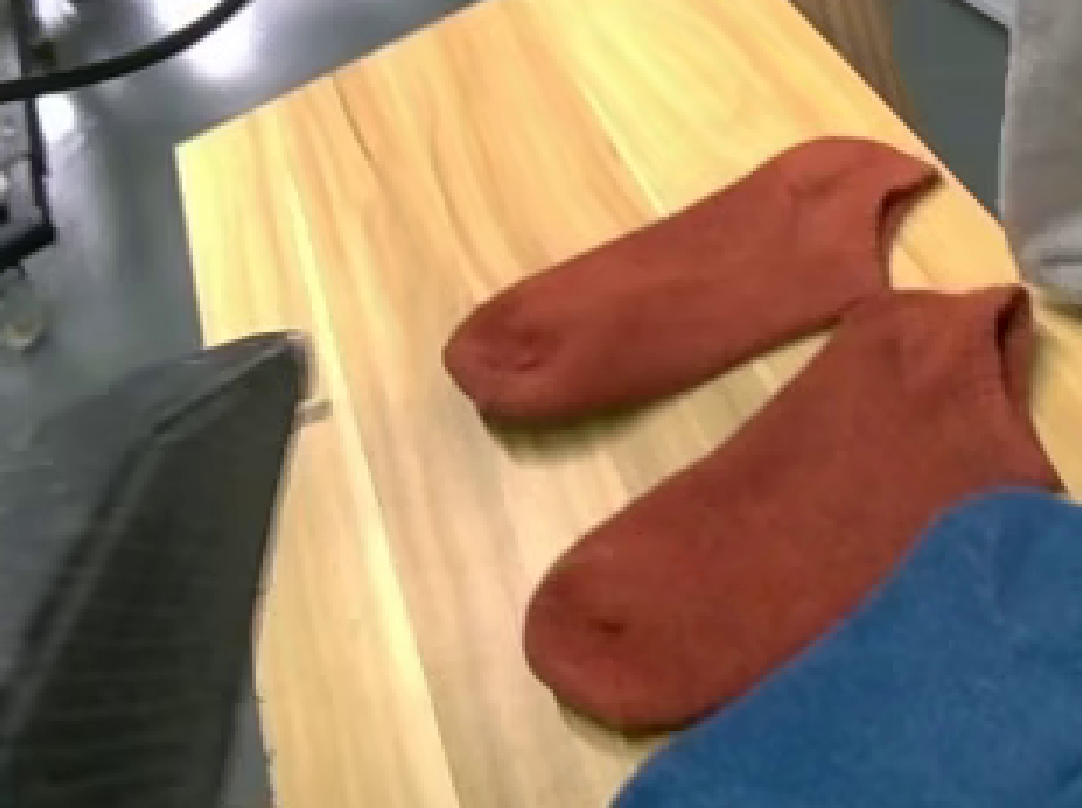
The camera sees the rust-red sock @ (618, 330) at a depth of 49.1 cm.
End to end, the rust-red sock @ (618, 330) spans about 18.9 cm.
